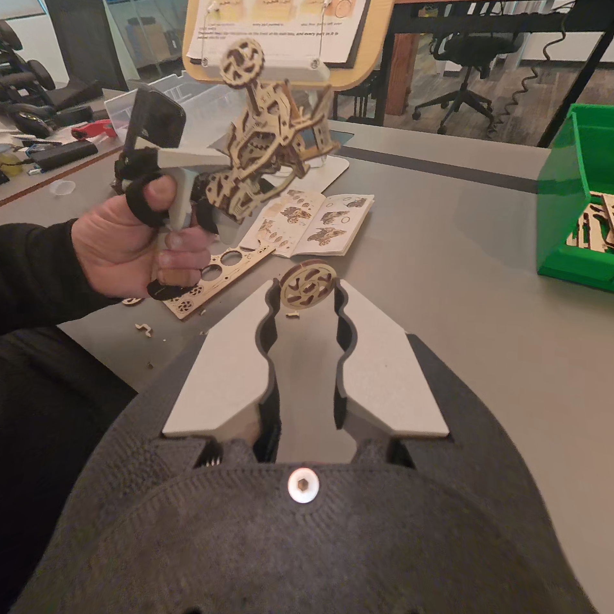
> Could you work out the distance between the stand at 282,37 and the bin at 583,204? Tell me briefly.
I'd say 44 cm.
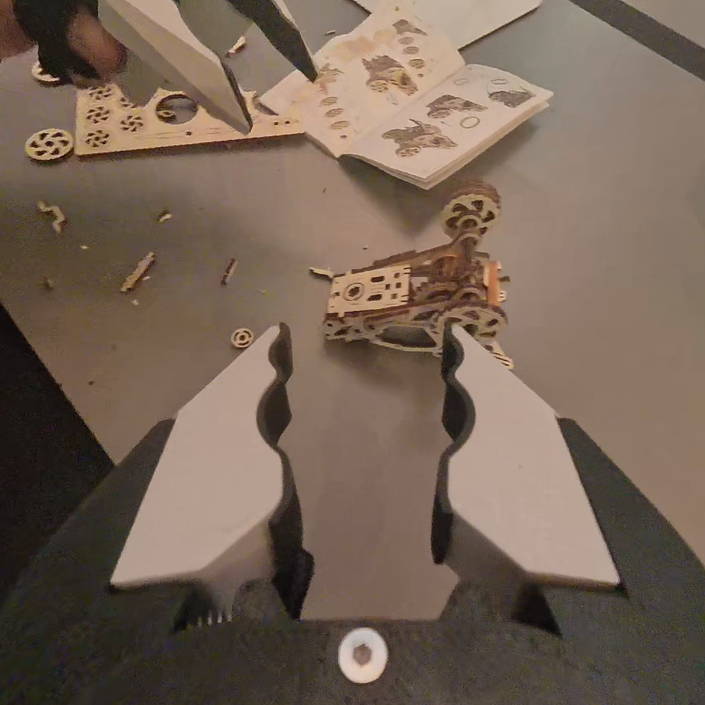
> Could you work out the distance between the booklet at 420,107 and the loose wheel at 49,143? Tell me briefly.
I'd say 28 cm.
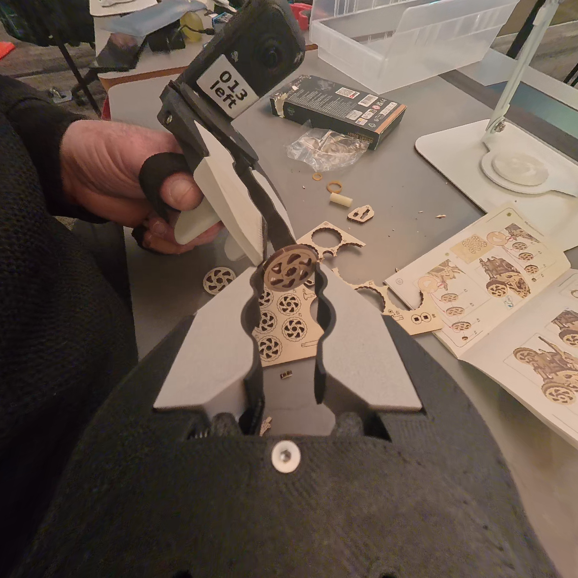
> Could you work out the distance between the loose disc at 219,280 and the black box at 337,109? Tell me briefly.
I'd say 30 cm.
